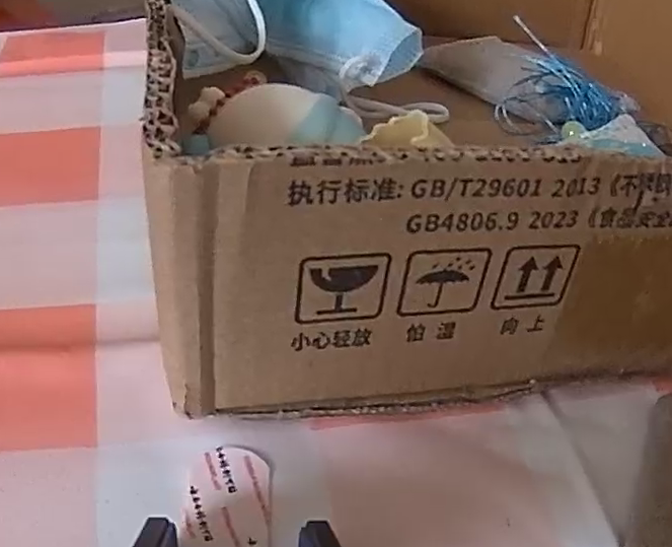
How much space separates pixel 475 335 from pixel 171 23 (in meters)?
0.135

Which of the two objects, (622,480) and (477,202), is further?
(622,480)

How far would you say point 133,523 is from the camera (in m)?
0.167

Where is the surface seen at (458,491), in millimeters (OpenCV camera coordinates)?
(32, 55, 186)

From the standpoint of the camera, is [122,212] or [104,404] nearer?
[104,404]

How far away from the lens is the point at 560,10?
1.339ft

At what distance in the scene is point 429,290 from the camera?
176mm

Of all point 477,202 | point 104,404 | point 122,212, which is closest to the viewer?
point 477,202

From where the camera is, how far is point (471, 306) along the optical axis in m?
0.183

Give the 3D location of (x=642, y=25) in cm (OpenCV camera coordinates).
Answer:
(16.9, -13.7, 37.4)

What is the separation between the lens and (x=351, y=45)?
28.5 centimetres

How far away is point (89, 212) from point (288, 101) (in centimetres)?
9.9

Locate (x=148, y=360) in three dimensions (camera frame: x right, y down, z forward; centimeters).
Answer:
(-5.3, 2.4, 20.7)

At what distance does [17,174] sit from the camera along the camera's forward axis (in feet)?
0.901

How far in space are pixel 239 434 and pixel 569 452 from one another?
91 millimetres

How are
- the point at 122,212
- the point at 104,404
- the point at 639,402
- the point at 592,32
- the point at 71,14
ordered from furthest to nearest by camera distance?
the point at 71,14 → the point at 592,32 → the point at 122,212 → the point at 639,402 → the point at 104,404

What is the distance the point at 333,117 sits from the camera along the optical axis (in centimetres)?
20.1

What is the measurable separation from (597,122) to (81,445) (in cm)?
24.0

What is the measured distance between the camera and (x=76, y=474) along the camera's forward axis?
0.573 feet

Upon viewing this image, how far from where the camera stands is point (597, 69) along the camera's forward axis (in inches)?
15.66

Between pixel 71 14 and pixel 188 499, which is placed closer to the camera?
pixel 188 499

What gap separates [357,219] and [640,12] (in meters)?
0.302

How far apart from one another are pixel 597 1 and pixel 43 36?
0.313 m
